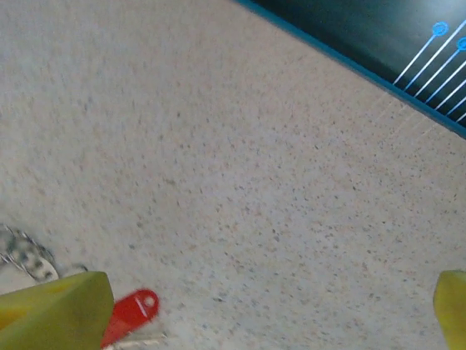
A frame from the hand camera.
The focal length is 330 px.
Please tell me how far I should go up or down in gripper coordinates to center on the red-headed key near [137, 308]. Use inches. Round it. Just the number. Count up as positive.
-4
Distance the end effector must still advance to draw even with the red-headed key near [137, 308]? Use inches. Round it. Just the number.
3
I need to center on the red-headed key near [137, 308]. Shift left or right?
left
